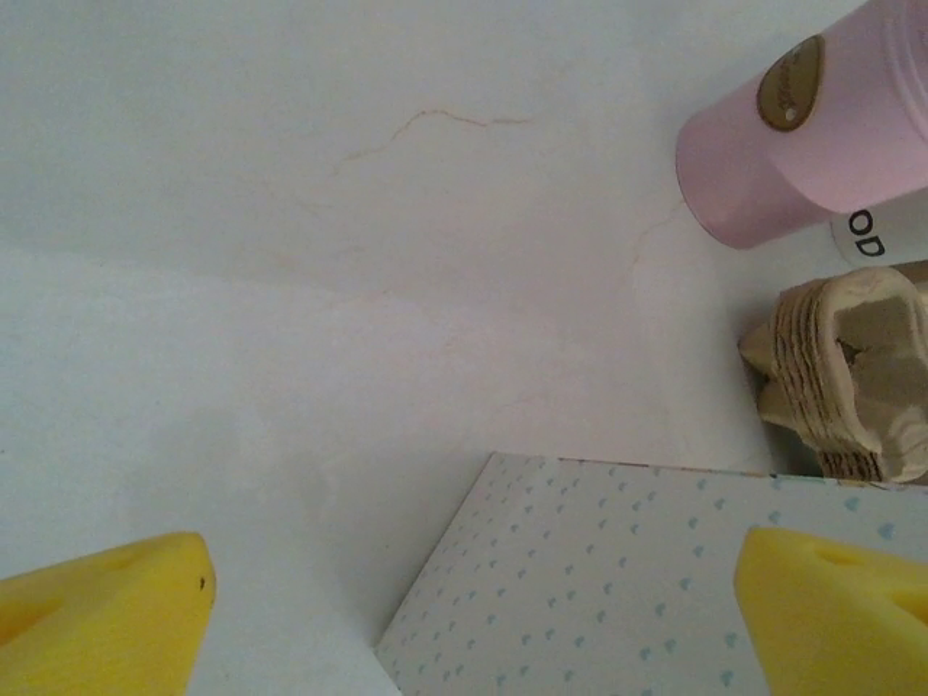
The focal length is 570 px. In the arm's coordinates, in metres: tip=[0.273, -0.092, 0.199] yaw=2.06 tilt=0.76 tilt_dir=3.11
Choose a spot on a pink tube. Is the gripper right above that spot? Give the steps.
Pink tube: at (798, 131)
Spot straight below the gripper: (298, 497)
Gap right in the picture ≈ 0.243 m
Gap up in the picture ≈ 0.190 m
Picture right, in the arm's axes = (cos(yaw), sin(yaw)) = (cos(2.06), sin(2.06)) = (-0.470, 0.883)
Picture up, in the arm's axes = (-sin(yaw), cos(yaw)) = (-0.883, -0.470)
Move = gap right × picture right + gap up × picture up = 0.243 × (-0.470, 0.883) + 0.190 × (-0.883, -0.470) = (-0.282, 0.125) m
New position = tip + move = (0.273, -0.092) + (-0.282, 0.125) = (-0.009, 0.033) m
Length of the move = √((-0.282)² + 0.125²) = 0.308 m
Lined up (within 0.02 m)? 0.308 ≥ 0.02, so no
